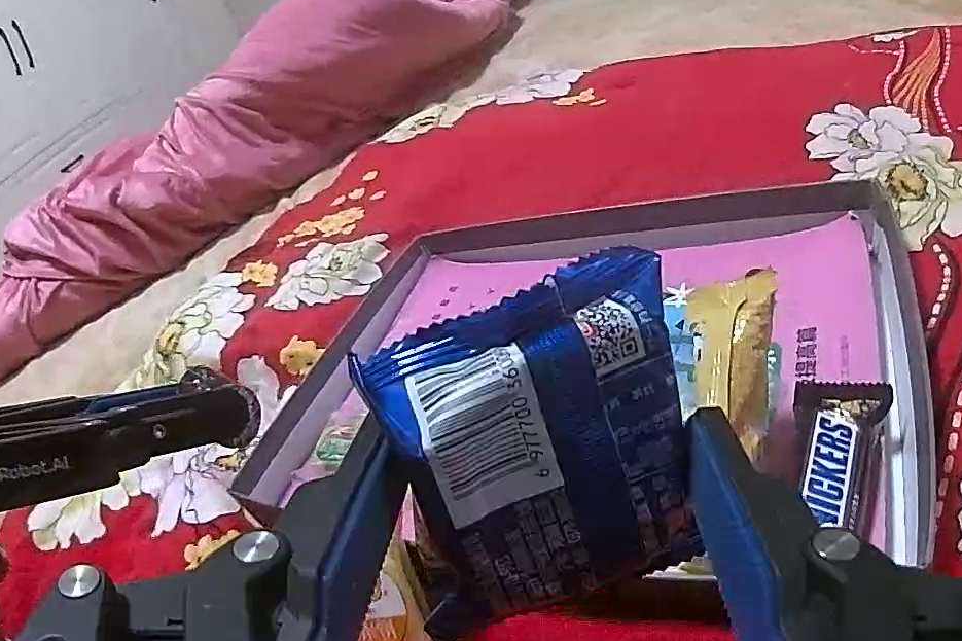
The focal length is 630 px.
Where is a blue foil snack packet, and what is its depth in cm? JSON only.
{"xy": [535, 428], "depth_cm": 10.5}
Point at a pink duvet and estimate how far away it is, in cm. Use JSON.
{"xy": [358, 47], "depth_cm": 82.3}
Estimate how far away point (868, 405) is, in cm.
20.9
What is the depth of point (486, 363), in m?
0.105
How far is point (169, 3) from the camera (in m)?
2.305
